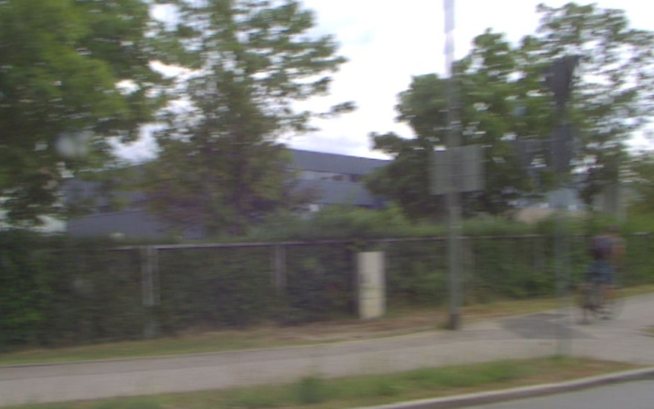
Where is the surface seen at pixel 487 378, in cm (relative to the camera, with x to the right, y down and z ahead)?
(182, 192, 857)

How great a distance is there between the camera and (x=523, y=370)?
30.0ft

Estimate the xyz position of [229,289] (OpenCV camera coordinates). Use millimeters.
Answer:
(-2004, 1663, 15093)

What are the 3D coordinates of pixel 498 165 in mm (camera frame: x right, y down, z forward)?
(4724, -986, 21589)

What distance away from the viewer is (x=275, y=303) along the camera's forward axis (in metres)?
15.7

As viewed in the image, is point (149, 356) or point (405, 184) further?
point (405, 184)

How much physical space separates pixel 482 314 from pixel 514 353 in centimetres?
694

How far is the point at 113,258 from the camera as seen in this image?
13549mm

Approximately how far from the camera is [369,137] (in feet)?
78.6

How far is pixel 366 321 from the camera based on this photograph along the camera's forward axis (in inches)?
646

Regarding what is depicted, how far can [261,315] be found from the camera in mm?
15506

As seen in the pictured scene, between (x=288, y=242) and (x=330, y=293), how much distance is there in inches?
62.5

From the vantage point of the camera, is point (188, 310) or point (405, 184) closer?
point (188, 310)

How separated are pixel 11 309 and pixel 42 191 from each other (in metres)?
3.26

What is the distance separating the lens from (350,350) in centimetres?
1126

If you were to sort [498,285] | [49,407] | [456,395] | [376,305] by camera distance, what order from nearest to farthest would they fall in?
1. [49,407]
2. [456,395]
3. [376,305]
4. [498,285]

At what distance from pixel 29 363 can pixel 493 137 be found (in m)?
14.3

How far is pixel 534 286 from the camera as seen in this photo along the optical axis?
21.0m

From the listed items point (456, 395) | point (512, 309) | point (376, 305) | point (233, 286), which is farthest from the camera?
point (512, 309)

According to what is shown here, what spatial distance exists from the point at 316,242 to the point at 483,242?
5.47m

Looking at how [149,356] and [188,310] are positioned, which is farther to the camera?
[188,310]

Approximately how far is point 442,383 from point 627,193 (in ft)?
79.5

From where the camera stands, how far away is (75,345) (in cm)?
1287
